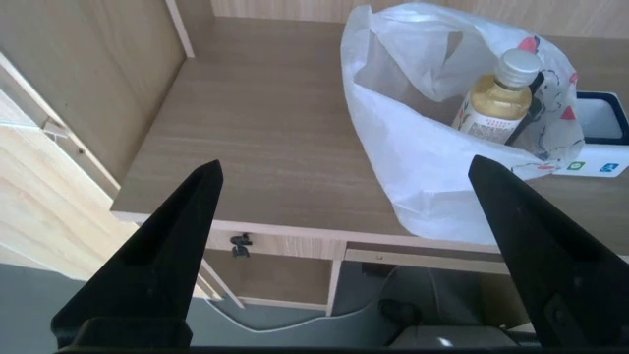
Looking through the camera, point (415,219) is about thirty-seven centimetres away.
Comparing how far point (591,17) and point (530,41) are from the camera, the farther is point (591,17).
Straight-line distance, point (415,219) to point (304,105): twenty-seven centimetres.
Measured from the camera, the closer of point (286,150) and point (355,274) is point (286,150).
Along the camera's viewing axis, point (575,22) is sixty-four centimetres out.
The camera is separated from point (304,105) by fifty-four centimetres.
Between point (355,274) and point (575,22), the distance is eighty-six centimetres.
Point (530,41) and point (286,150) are thirty-four centimetres apart.
